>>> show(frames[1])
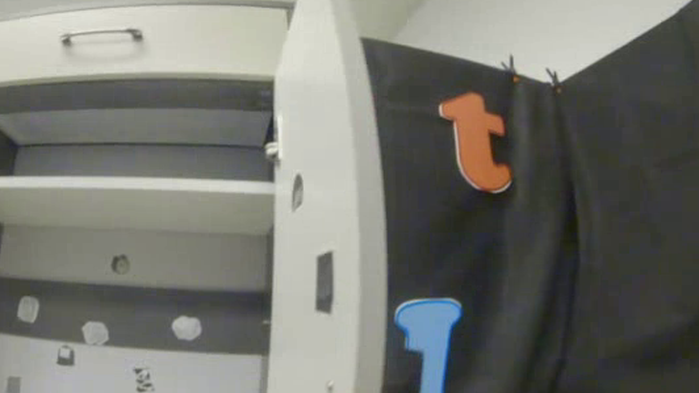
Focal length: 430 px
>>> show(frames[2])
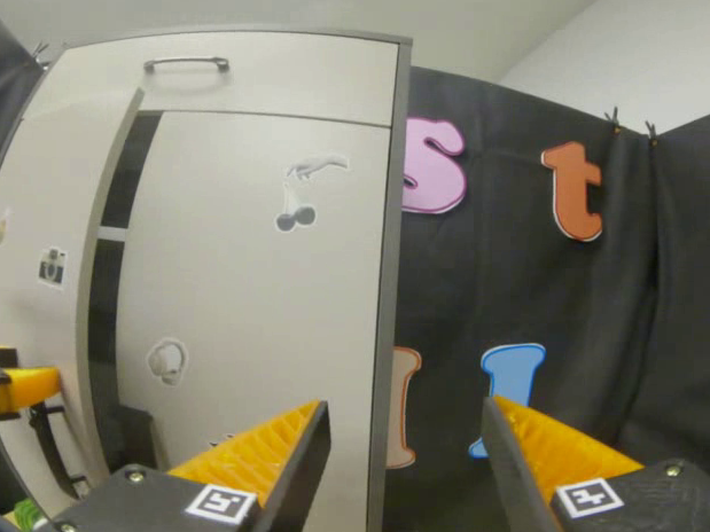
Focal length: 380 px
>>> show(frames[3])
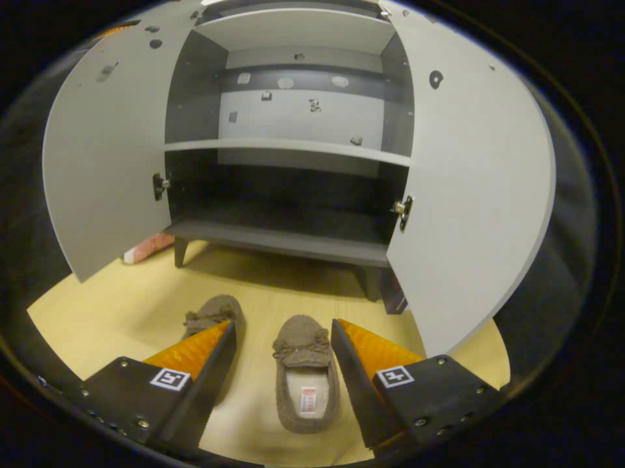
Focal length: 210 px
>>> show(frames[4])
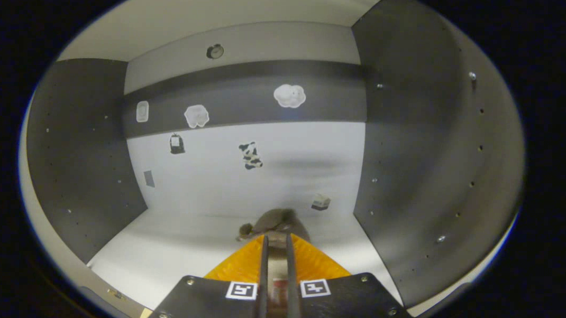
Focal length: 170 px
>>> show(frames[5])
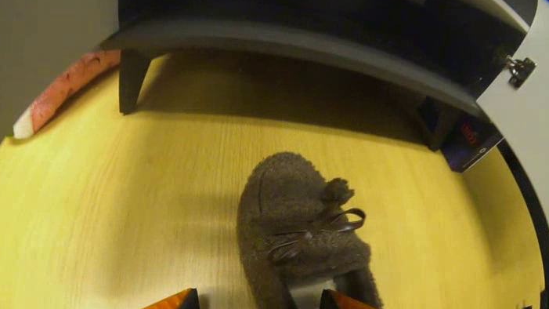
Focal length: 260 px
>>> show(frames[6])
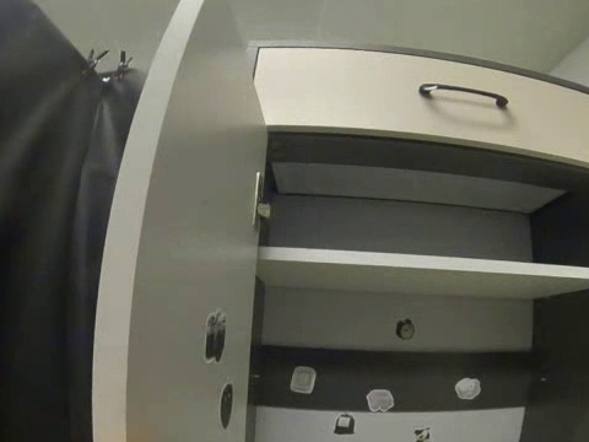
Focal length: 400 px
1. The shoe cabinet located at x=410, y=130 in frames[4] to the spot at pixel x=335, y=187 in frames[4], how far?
0.197 m.
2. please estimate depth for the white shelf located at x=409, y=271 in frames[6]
0.418 m.
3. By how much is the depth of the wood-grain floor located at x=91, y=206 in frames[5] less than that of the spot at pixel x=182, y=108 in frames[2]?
0.194 m.
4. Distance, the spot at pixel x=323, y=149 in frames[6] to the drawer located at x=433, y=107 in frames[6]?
0.144 m.
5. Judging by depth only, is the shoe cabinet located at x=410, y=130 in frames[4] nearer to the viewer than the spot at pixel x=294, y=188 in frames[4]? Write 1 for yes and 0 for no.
1
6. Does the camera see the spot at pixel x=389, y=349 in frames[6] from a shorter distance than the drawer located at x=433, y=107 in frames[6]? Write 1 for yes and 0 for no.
0
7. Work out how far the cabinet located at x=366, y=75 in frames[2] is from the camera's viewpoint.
0.387 m.
